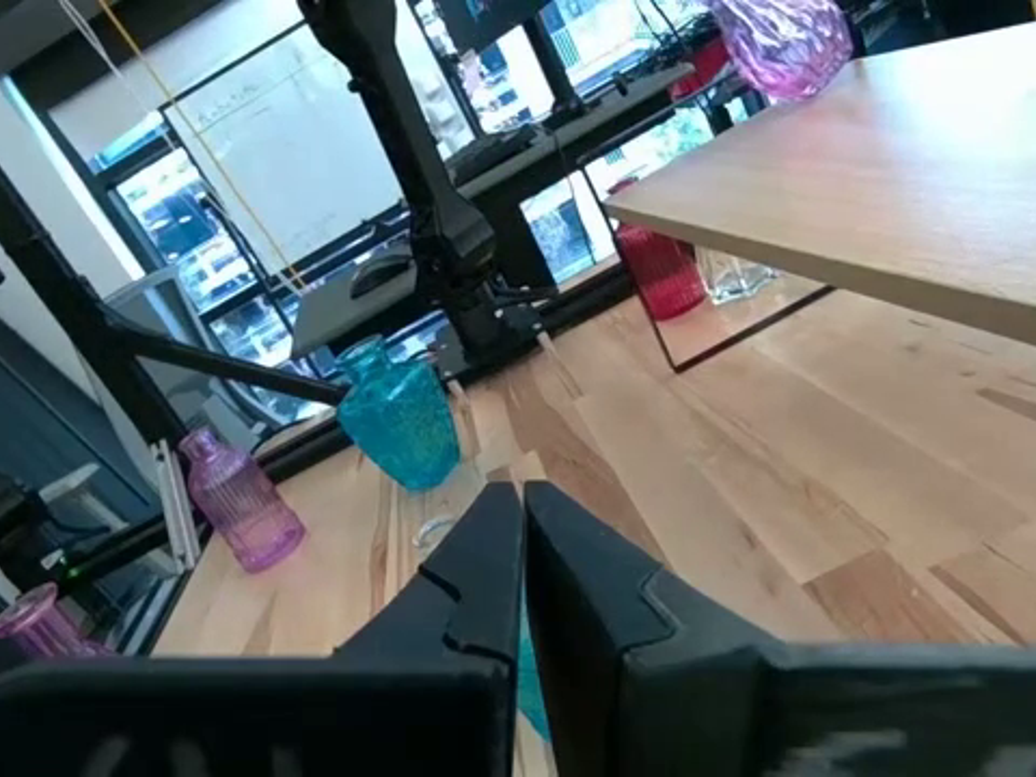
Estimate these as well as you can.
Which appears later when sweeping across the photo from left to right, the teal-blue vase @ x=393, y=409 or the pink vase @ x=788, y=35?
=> the pink vase
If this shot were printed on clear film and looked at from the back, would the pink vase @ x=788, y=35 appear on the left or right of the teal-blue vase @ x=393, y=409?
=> left
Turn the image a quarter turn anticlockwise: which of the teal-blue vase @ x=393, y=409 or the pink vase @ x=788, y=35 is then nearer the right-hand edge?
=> the teal-blue vase
